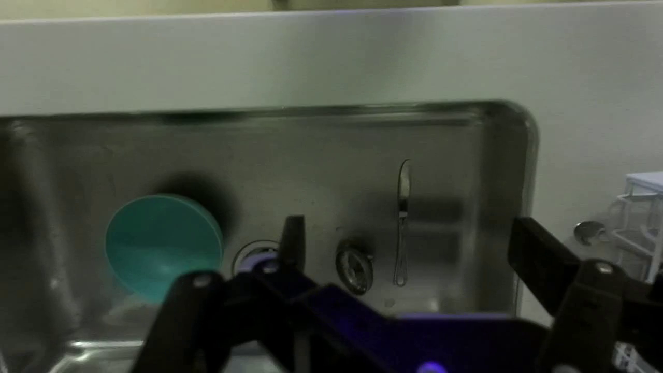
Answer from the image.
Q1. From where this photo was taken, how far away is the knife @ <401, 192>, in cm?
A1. 60.2 cm

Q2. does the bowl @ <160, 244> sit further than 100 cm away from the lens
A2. no

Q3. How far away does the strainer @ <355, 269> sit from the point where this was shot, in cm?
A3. 63.0 cm

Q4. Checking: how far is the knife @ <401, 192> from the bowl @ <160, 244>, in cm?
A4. 39.7 cm

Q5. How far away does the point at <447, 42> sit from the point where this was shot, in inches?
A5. 16.1 in

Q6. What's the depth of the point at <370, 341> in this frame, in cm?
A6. 7.9 cm

